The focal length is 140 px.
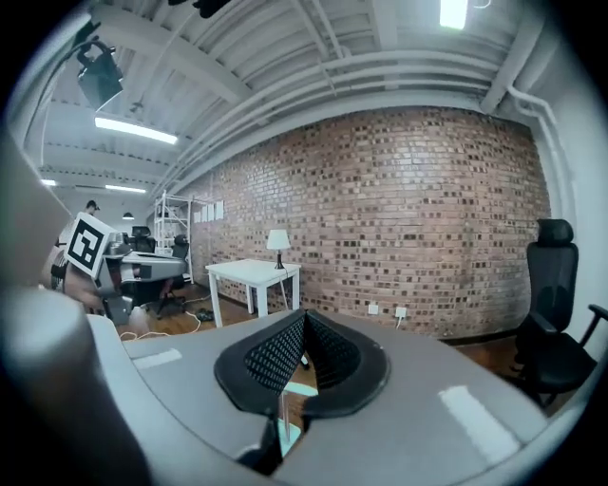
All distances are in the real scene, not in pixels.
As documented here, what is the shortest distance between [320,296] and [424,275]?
3.245 feet

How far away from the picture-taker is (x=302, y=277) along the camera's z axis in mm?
1492

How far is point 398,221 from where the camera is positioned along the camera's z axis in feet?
3.578

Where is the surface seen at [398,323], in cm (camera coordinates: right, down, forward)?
(85.3, 77.4, 107.3)

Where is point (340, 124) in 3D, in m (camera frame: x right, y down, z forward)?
(0.368, -1.223, 1.261)

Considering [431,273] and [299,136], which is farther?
[299,136]

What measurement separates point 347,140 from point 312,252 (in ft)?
3.908

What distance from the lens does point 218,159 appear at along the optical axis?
217.1cm

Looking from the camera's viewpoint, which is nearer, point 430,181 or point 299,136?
point 430,181

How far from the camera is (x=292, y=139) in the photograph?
59.58 inches

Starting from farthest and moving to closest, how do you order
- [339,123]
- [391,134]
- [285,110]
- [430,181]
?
[285,110] → [339,123] → [391,134] → [430,181]

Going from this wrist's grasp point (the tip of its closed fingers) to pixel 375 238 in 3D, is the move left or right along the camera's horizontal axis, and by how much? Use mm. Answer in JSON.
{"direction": "right", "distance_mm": 617}

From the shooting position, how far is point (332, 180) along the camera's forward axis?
132.8cm

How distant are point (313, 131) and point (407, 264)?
166.3cm

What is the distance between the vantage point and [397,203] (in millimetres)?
1088

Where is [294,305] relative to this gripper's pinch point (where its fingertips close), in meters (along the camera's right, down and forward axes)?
(-0.120, 0.648, 1.333)

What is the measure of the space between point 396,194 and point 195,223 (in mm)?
3446

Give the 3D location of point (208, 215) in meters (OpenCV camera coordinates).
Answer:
(-1.775, -0.429, 2.296)

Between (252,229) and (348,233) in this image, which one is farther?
(252,229)

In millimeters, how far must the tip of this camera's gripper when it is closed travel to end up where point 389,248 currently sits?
1253

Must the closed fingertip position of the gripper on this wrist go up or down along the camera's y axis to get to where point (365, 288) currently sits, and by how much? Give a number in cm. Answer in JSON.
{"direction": "down", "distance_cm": 39.4}

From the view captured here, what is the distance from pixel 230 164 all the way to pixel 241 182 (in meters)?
0.523

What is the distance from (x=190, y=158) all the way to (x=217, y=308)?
2724 millimetres

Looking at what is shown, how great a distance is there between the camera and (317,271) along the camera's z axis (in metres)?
1.419

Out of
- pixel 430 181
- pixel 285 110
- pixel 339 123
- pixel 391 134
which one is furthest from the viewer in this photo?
pixel 285 110

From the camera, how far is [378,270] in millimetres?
1170

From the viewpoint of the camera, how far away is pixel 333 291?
134.8 centimetres
